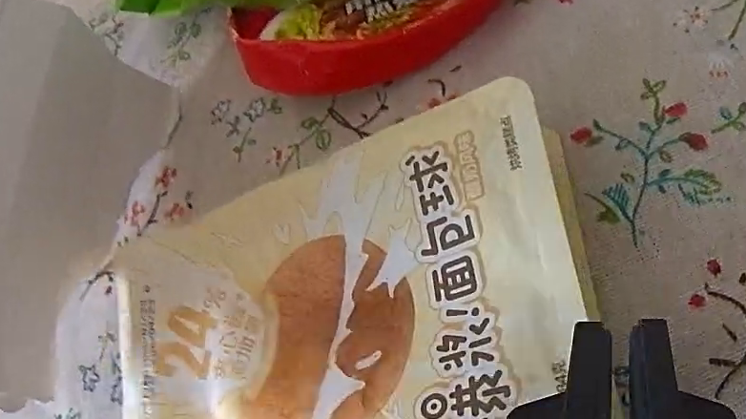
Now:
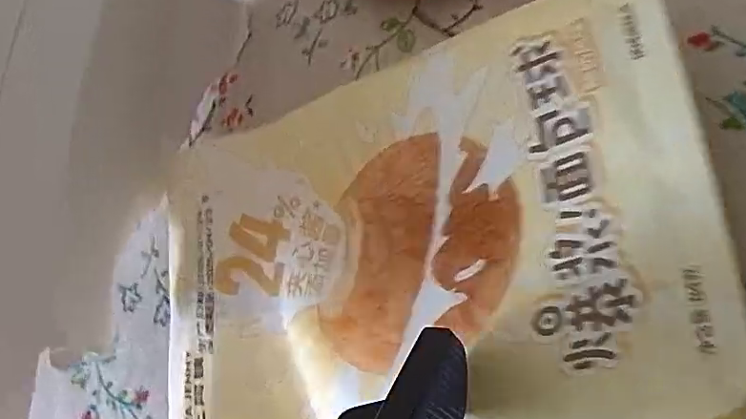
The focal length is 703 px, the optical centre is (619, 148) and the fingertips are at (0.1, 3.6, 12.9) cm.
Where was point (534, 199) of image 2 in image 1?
[425, 298]
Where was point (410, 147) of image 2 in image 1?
[320, 248]
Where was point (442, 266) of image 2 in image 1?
[344, 356]
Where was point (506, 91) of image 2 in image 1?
[400, 198]
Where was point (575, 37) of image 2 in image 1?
[461, 149]
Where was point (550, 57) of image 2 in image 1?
[439, 167]
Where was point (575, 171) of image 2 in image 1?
[461, 273]
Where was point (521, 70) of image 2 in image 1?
[414, 178]
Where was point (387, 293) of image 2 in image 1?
[298, 379]
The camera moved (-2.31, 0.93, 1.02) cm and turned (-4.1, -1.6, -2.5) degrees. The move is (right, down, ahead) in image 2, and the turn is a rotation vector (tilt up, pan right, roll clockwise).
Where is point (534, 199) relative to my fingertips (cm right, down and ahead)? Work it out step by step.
In image 1: (425, 298)
Lens distortion: too large to triangulate
Depth ≈ 13.6 cm
Right of the camera = (x - centre x) · depth / focal length = (534 - 619) · 13.6 / 703 = -1.6 cm
Down from the camera = (y - centre y) · depth / focal length = (199 - 148) · 13.6 / 703 = 1.0 cm
Offset = (right, down, depth) - fingertips = (-1.6, 1.0, 13.6) - (0.1, 3.6, 12.9) = (-1.7, -2.6, 0.7) cm
Would the fingertips close on that exact spot? no
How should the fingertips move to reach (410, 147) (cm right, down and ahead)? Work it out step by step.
In image 1: (320, 248)
Lens distortion: too large to triangulate
Depth ≈ 15.4 cm
Right of the camera = (x - centre x) · depth / focal length = (410 - 619) · 15.4 / 703 = -4.6 cm
Down from the camera = (y - centre y) · depth / focal length = (147 - 148) · 15.4 / 703 = 0.0 cm
Offset = (right, down, depth) - fingertips = (-4.6, 0.0, 15.4) - (0.1, 3.6, 12.9) = (-4.7, -3.6, 2.5) cm
Would the fingertips close on that exact spot? no
